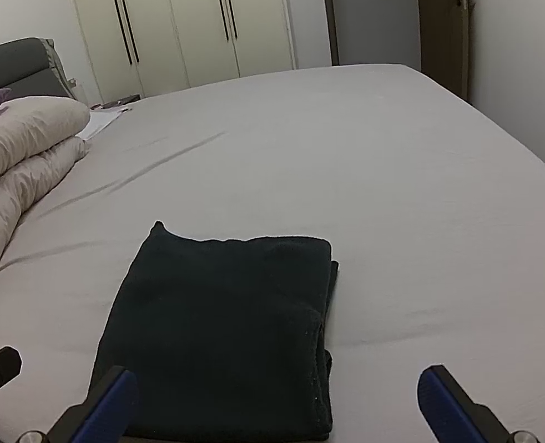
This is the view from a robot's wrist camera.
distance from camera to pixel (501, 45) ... 162.5 centimetres
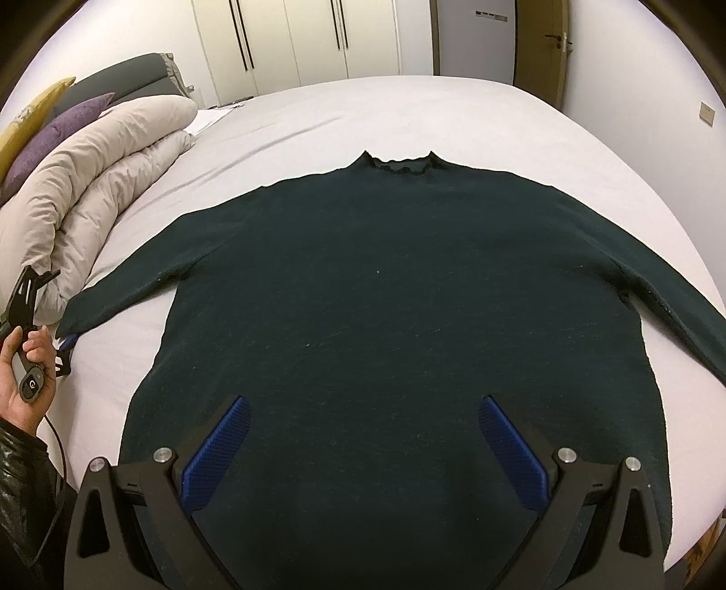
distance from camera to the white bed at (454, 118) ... 46.9 centimetres
